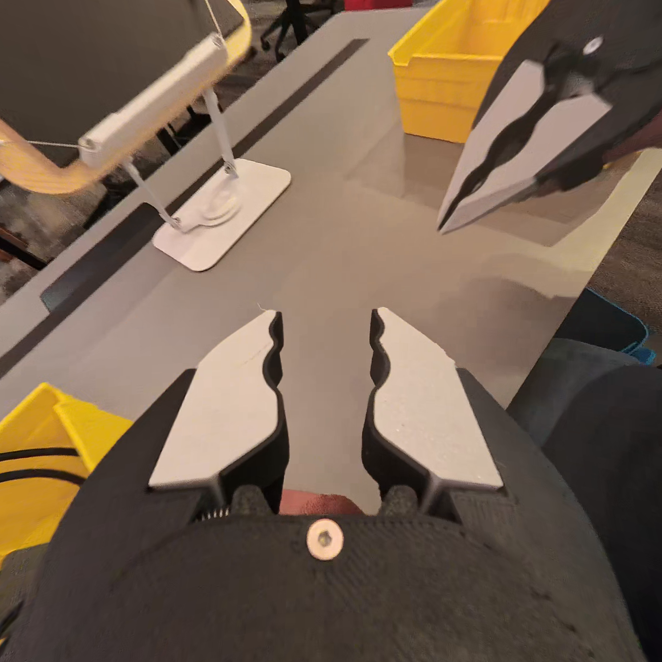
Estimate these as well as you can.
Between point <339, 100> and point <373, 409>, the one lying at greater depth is point <339, 100>.
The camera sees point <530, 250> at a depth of 31.4cm.
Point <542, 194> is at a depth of 21.2cm.
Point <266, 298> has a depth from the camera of 37.9cm.
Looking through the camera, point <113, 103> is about 31.2cm away.
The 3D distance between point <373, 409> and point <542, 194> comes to 22.6cm.
